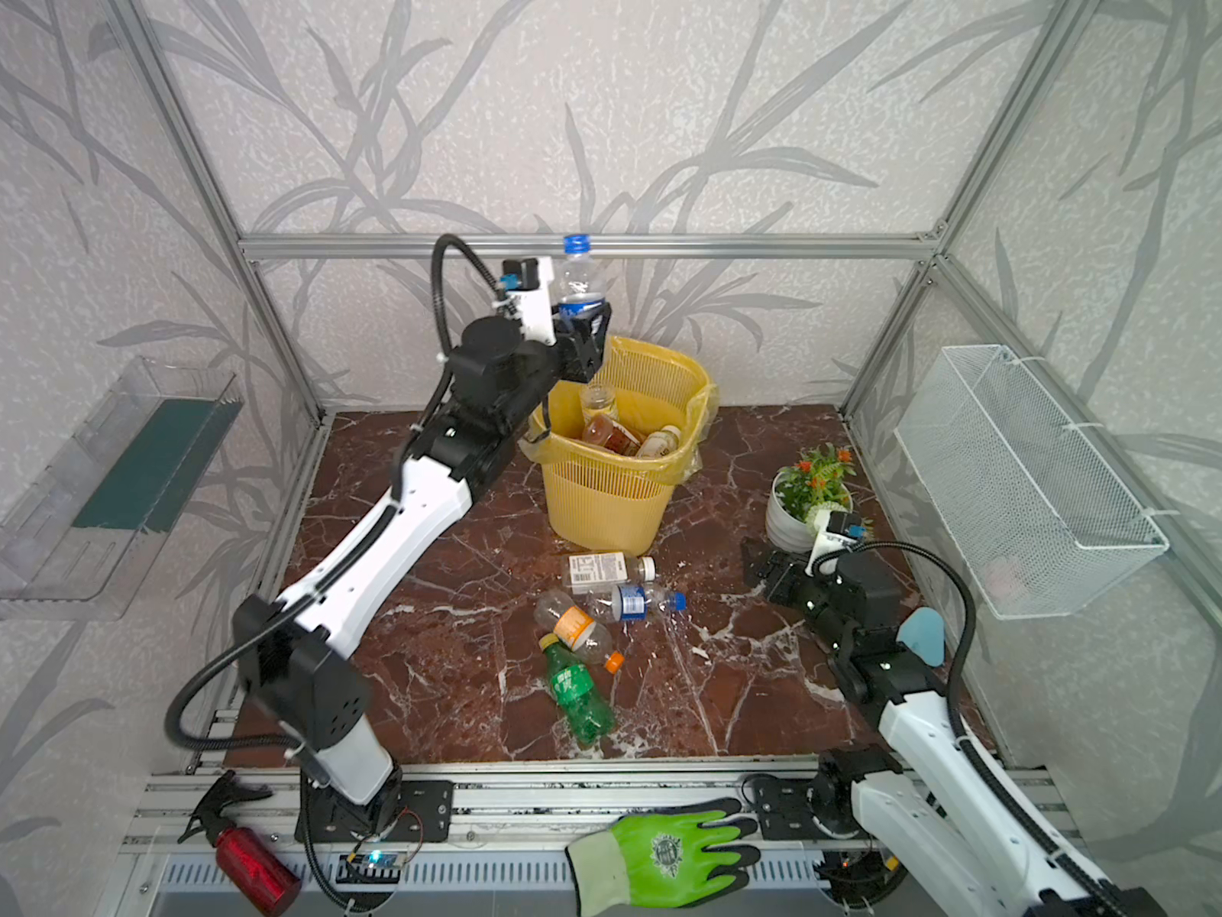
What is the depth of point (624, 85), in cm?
79.6
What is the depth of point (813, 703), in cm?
84.1
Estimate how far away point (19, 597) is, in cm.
60.2
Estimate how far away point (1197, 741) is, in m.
0.60
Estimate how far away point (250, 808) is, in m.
0.79
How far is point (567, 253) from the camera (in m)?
0.65
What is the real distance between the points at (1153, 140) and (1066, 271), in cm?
15.7
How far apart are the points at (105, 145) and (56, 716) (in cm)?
69.0
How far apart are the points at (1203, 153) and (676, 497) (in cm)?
78.0
